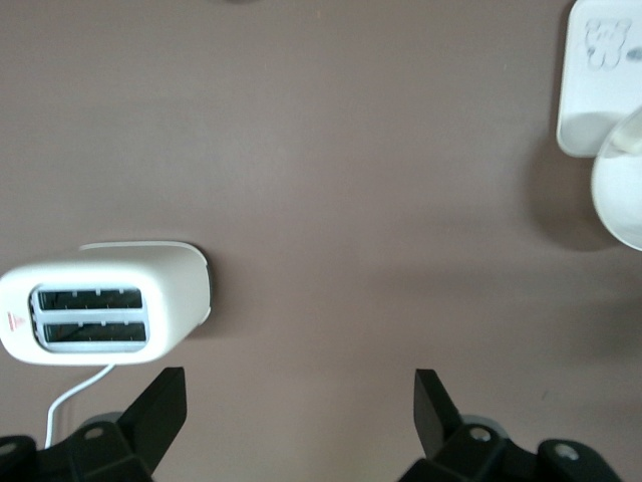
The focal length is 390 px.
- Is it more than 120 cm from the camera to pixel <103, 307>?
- no
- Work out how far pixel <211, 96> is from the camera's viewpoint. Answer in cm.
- I'd estimate 57.0 cm.
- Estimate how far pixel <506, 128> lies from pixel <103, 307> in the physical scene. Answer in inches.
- roughly 24.3 in
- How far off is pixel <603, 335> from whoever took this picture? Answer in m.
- Depth: 0.603 m.
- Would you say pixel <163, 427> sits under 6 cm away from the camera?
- no
